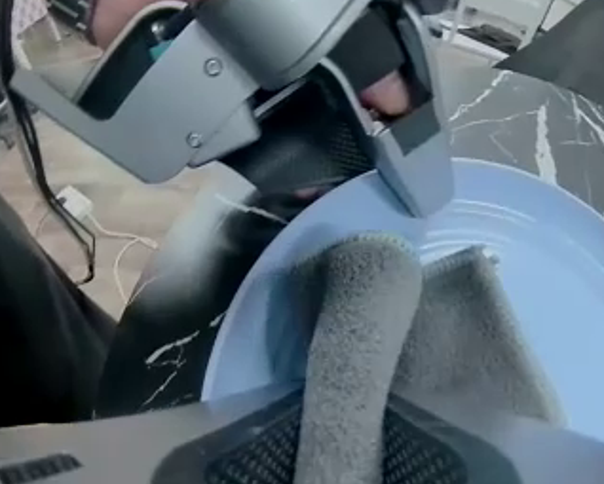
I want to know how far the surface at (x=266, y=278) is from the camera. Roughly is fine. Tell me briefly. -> Maybe 5 inches.
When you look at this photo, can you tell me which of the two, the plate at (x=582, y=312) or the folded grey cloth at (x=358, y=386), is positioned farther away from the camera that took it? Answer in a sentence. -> I think the plate.
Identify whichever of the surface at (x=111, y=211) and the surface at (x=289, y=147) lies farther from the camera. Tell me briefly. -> Probably the surface at (x=111, y=211).
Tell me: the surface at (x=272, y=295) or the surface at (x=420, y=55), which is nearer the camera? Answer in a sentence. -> The surface at (x=420, y=55) sits closer.
